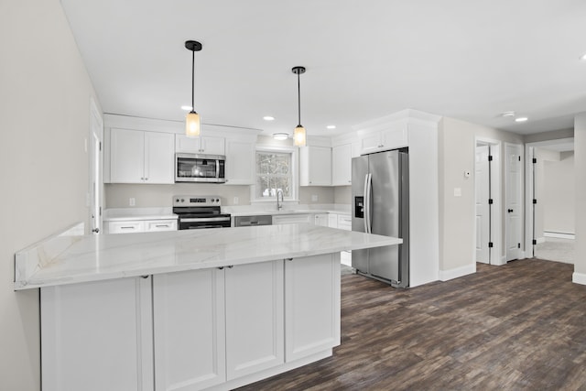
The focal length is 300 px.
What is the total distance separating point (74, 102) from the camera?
7.03ft

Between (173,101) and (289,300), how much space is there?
2.67 meters

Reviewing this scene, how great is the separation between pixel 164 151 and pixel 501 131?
5426 millimetres

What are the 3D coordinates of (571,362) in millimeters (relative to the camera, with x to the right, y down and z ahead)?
(2029, 1213, 2217)

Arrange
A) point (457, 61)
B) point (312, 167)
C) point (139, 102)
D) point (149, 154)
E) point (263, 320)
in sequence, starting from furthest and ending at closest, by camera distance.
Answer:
point (312, 167) → point (149, 154) → point (139, 102) → point (457, 61) → point (263, 320)

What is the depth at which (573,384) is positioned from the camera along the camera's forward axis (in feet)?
6.43

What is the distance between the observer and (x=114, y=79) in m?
2.83

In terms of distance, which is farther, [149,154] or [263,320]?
[149,154]

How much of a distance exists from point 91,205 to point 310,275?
225 centimetres

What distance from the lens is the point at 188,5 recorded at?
1736 millimetres

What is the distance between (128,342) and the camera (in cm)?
154

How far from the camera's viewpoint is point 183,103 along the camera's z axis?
3564 mm

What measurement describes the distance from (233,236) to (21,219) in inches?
46.5

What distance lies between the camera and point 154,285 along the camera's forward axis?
5.19 feet

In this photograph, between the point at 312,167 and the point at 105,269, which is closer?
the point at 105,269

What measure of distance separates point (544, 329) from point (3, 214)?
12.7 feet

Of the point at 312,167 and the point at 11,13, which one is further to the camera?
the point at 312,167

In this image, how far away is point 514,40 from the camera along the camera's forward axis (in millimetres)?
2146

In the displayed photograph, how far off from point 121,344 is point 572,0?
3.04 meters

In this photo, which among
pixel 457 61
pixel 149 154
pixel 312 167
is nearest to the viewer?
pixel 457 61

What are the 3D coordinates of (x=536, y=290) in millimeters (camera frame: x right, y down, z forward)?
(3077, 1205, 3855)

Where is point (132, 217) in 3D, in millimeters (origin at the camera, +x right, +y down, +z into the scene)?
(-2193, 300, 4156)

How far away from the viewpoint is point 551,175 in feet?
26.2
